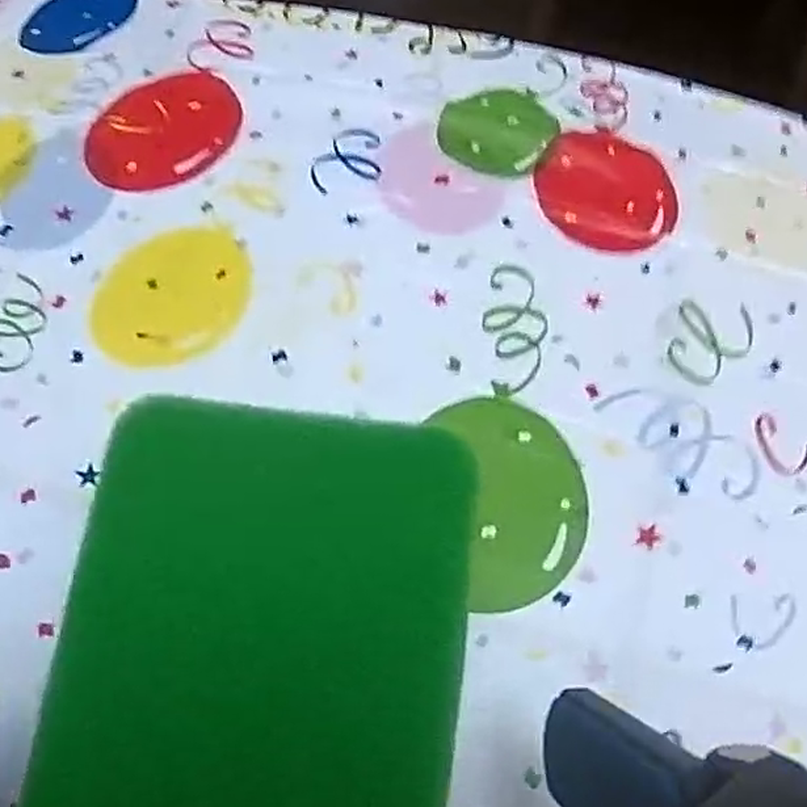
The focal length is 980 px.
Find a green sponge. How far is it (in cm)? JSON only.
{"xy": [235, 782], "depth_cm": 14.7}
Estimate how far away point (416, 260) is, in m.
0.234
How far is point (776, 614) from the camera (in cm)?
18.2
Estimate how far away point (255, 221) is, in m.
0.244
